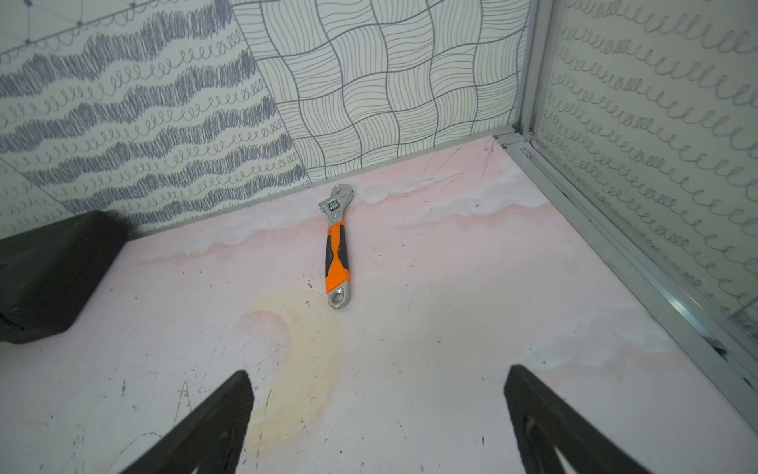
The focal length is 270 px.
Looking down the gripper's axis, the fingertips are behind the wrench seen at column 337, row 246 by 229 millimeters.
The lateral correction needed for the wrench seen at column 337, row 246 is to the left.
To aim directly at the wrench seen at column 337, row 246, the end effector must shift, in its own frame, down.
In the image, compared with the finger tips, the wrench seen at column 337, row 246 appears higher.
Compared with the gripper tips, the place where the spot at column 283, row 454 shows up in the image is lower.
